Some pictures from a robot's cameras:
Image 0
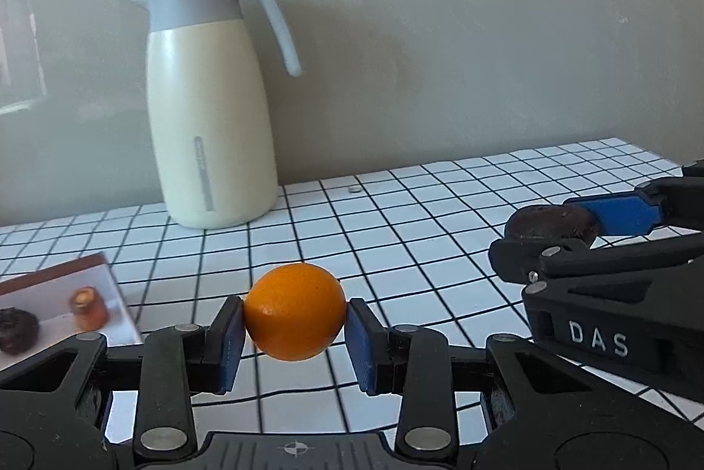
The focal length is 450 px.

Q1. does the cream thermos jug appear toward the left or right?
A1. left

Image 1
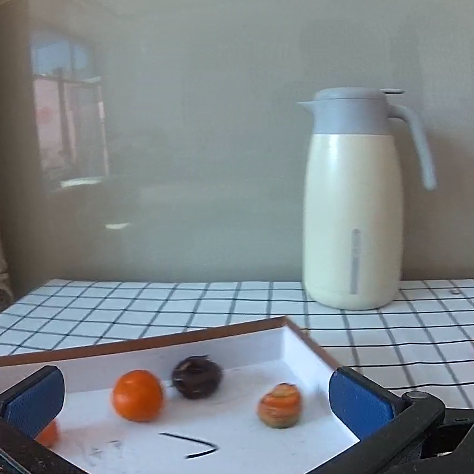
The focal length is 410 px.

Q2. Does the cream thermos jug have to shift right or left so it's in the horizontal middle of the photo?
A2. left

